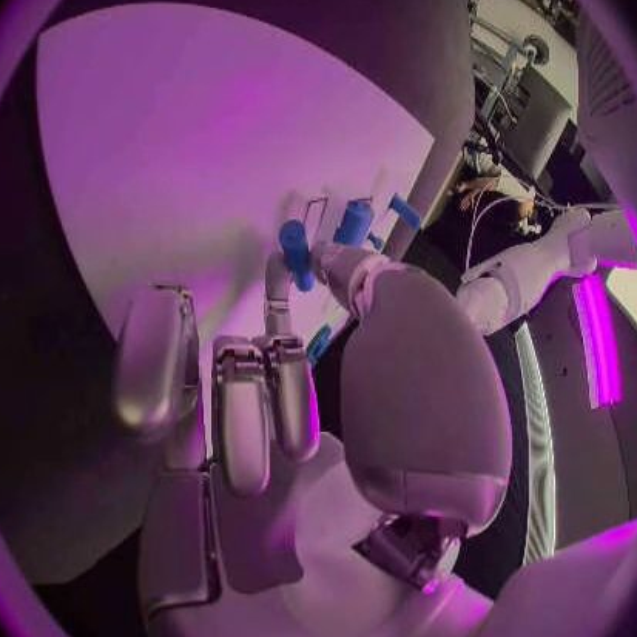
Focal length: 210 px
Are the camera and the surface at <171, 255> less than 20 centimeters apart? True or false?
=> True.
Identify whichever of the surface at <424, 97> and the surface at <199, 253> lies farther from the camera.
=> surface at <424, 97>
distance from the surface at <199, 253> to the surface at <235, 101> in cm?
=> 5.8
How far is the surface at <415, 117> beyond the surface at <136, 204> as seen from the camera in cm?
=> 11.6
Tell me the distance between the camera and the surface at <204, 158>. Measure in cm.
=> 6.5
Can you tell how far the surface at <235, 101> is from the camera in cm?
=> 5.9
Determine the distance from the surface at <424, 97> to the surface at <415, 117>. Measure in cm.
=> 2.4
